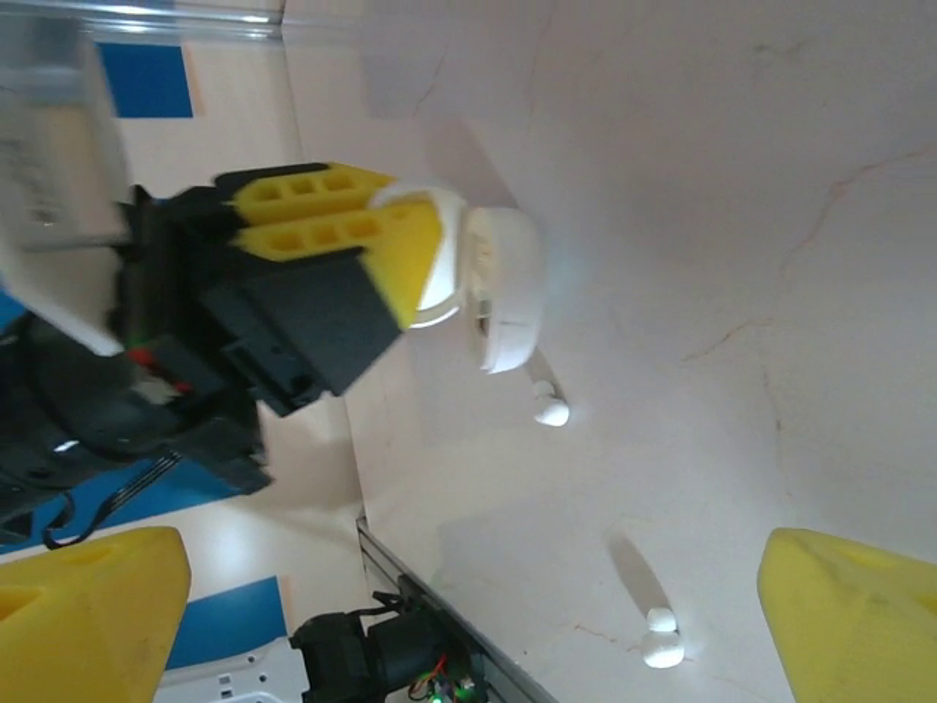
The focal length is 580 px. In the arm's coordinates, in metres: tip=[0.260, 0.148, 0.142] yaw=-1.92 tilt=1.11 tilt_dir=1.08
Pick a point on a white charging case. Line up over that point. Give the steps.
White charging case: at (501, 287)
Where the gripper would land: (928, 406)
Offset right in the picture ≈ -0.075 m
Offset up in the picture ≈ 0.024 m
Picture right, in the arm's axes = (cos(yaw), sin(yaw)) = (cos(-1.92), sin(-1.92)) = (-0.342, -0.940)
Picture up, in the arm's axes = (-sin(yaw), cos(yaw)) = (0.940, -0.342)
Move = offset right × picture right + offset up × picture up = -0.075 × (-0.342, -0.940) + 0.024 × (0.940, -0.342) = (0.048, 0.062) m
Target = tip + move = (0.260, 0.148) + (0.048, 0.062) = (0.308, 0.210) m
Length of the move = √(0.048² + 0.062²) = 0.078 m
Lined up already (within 0.02 m)? 0.078 ≥ 0.02, so no
